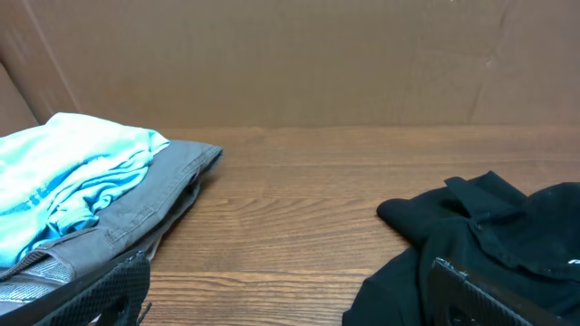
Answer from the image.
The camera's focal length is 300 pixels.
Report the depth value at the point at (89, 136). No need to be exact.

I'd estimate 0.35 m.

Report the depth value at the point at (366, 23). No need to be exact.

I'd estimate 0.51 m.

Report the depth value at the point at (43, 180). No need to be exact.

I'd estimate 0.28 m.

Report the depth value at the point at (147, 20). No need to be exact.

I'd estimate 0.51 m.

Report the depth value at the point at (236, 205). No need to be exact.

I'd estimate 0.40 m.

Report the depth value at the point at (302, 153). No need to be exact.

I'd estimate 0.52 m.

